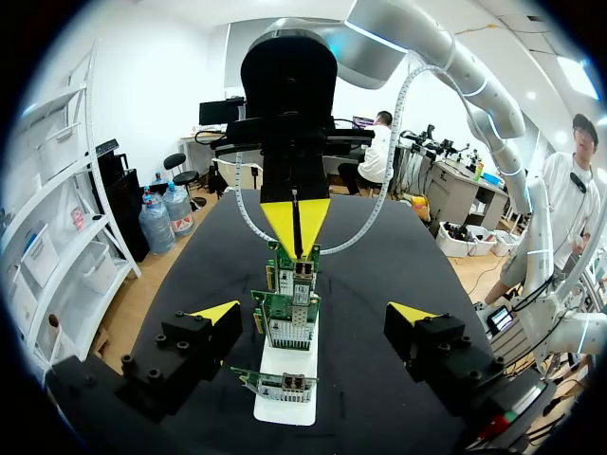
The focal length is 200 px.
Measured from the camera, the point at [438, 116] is 2.261 m away.
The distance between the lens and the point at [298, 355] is 0.249 m.
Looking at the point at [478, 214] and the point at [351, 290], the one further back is the point at [478, 214].
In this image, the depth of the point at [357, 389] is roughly 0.212 m.
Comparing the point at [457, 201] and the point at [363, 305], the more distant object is the point at [457, 201].
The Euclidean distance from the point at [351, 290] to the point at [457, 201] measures 1.859 m.
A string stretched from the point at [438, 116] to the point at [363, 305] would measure 3.308 m.
